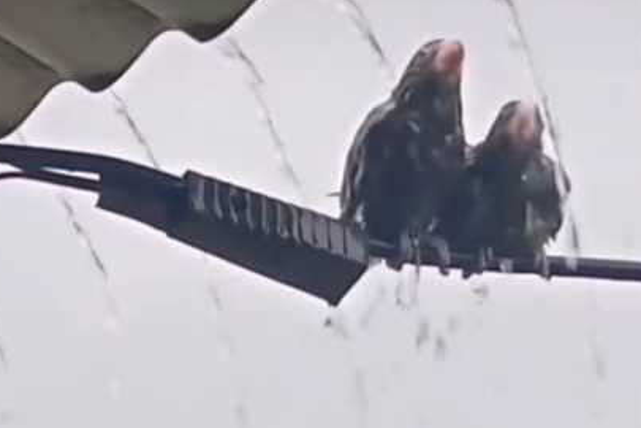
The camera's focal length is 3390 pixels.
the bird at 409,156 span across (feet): 0.3
